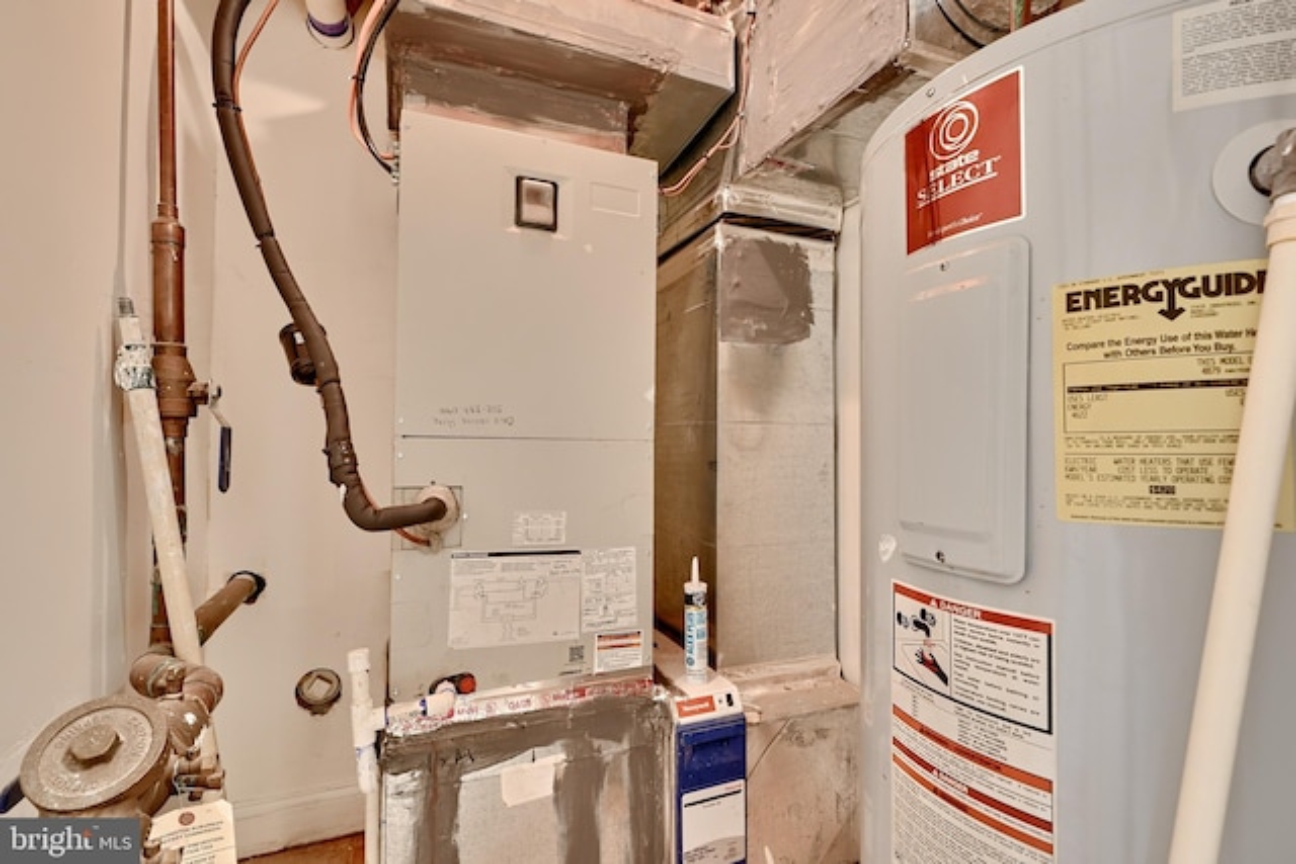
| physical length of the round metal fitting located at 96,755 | 6.5 inches |
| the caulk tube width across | 1.6 inches |
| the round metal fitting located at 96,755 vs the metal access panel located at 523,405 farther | The metal access panel |
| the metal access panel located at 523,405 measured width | 18.2 inches |
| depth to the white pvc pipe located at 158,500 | 40.9 inches |
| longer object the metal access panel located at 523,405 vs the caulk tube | The metal access panel |
